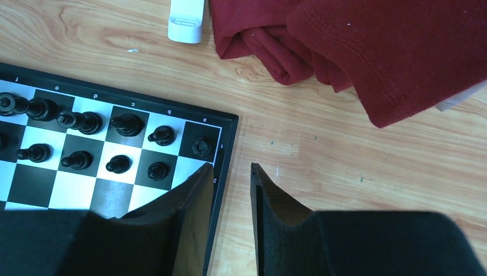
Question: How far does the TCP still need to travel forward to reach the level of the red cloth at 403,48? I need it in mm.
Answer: 21 mm

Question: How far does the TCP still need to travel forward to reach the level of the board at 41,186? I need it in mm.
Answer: 17 mm

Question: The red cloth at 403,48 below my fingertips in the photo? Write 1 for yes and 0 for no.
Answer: 0

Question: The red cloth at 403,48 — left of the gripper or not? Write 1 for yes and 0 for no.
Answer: 0

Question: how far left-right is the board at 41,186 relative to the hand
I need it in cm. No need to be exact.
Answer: 16 cm to the left

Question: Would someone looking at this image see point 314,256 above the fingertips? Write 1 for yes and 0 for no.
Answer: 0

